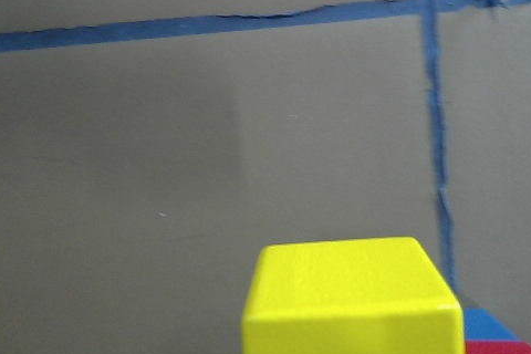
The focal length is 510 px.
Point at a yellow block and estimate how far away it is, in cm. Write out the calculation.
Location: (351, 312)
Edges: (243, 312), (461, 312)
Apparent size = 461 - 243 = 218 px
True size ~ 5.3 cm
Depth = focal length * true size / apparent size = 510 * 5.3 / 218 = 12.4 cm
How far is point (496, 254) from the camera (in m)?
0.30
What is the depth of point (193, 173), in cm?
28.0
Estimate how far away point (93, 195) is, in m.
0.28
